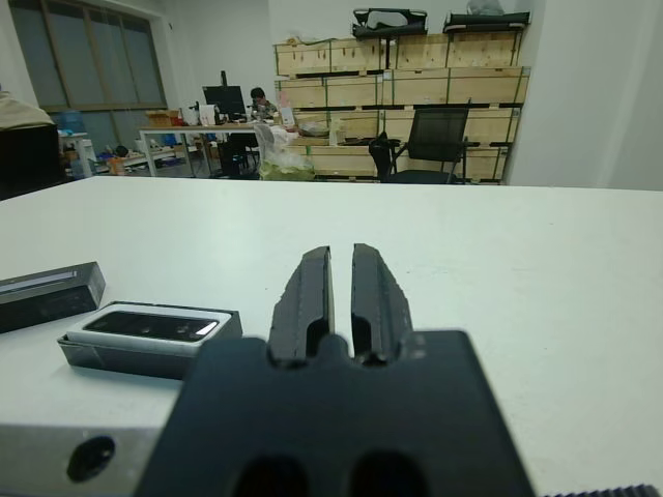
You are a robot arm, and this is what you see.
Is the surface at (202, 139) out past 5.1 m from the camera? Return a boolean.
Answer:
false
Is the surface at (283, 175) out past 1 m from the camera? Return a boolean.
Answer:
true
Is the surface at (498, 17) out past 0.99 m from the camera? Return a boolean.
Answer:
true
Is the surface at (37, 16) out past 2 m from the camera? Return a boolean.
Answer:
true
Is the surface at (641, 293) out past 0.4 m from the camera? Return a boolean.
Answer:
false
